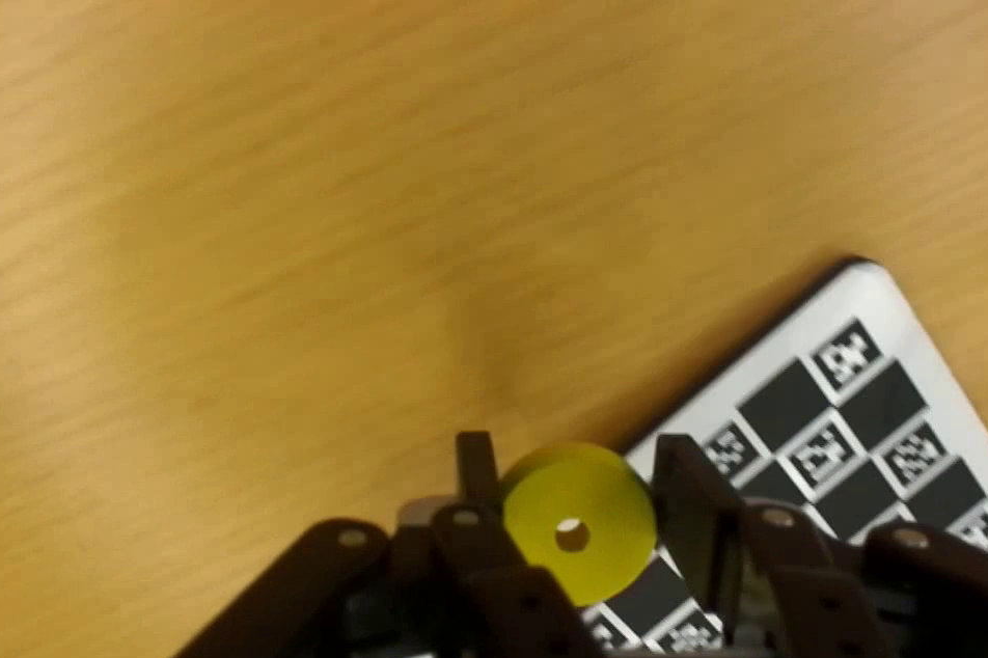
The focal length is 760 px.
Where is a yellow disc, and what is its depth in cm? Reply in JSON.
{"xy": [575, 571], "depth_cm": 15.9}
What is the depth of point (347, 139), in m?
0.170
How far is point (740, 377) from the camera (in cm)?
19.2
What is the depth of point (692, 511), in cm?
14.4
